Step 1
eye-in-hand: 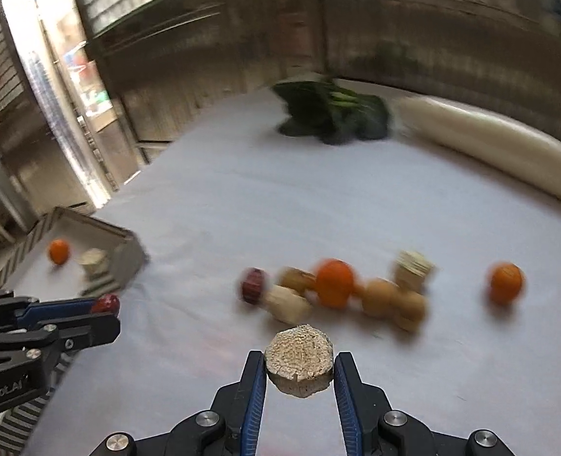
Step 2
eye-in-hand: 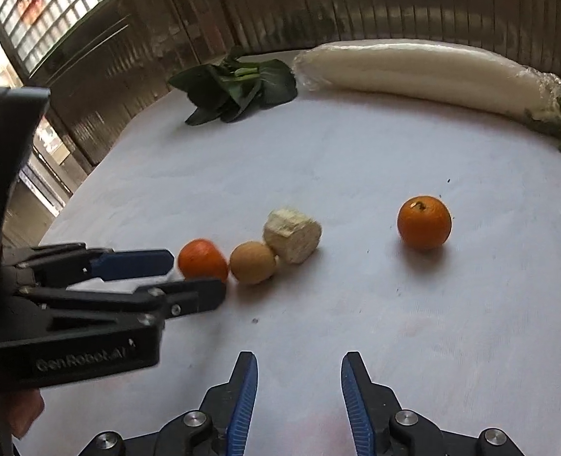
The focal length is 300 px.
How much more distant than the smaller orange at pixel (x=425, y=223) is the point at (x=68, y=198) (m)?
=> Just about 1.534 m.
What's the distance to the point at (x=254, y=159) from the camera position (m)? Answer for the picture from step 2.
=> The camera is 0.278 m from the point at (x=254, y=159).
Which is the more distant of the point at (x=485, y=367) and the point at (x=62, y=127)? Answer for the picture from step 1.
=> Probably the point at (x=62, y=127).
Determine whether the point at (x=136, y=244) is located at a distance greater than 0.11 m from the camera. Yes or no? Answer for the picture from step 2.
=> yes
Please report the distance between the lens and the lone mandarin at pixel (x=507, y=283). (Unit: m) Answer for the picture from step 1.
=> Looks like 0.171 m.
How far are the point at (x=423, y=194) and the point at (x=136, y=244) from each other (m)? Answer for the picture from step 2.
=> It comes to 0.239 m.
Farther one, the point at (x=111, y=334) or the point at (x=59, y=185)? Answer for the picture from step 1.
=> The point at (x=59, y=185), I'd say.
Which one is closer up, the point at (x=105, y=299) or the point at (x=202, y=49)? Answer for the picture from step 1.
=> The point at (x=105, y=299) is nearer.
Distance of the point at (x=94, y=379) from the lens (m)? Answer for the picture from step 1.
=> About 0.192 m.
